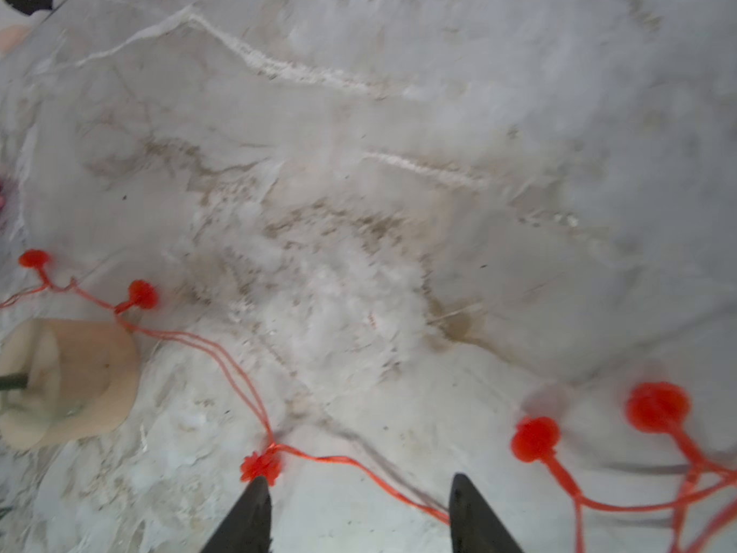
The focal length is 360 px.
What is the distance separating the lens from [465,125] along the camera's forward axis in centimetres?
18.2

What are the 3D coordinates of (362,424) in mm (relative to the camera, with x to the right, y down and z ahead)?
(-3, 69, 179)

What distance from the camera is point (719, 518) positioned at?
0.413 ft

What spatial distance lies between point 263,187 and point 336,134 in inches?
2.16

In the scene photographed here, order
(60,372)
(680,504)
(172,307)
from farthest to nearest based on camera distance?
1. (172,307)
2. (60,372)
3. (680,504)

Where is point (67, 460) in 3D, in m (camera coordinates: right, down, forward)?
(-0.224, 0.127, 0.259)

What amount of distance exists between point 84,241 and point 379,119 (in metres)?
0.258

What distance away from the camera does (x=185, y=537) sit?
20.9 centimetres

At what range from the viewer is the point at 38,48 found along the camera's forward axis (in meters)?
0.366

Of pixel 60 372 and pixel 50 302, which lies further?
pixel 50 302

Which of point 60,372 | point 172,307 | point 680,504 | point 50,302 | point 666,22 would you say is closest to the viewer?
point 680,504

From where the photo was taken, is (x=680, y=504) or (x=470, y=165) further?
(x=470, y=165)

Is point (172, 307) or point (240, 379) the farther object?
point (172, 307)

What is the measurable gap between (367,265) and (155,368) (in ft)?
0.537

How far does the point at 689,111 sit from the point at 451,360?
0.132 metres

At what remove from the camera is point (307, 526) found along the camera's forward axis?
181 mm

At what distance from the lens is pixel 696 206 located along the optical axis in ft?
0.466

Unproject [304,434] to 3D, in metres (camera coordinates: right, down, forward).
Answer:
(-0.034, 0.078, 0.190)

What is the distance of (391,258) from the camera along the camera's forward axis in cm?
18.6

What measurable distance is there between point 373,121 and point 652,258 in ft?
0.468

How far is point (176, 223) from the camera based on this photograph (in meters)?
0.250

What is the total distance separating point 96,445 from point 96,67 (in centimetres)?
29.5

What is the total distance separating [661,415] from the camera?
0.136 metres
